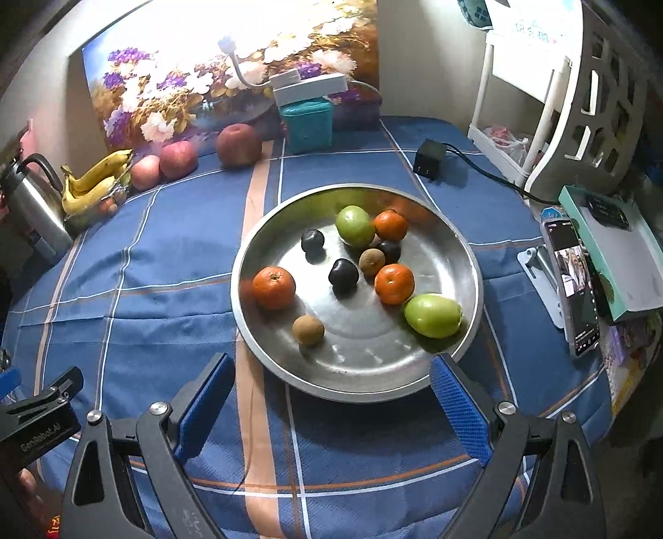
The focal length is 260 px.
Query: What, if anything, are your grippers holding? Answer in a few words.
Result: Nothing
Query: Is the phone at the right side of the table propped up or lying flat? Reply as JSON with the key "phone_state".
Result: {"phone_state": "propped up"}
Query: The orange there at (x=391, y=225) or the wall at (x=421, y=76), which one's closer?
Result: orange there
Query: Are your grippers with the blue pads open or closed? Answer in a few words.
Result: They are open
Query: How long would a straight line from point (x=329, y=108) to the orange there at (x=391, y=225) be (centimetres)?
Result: 24.0
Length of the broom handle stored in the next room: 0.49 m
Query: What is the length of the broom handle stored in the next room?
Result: The broom handle stored in the next room is 0.49 m long.
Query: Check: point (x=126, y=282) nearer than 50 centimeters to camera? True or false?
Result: True.
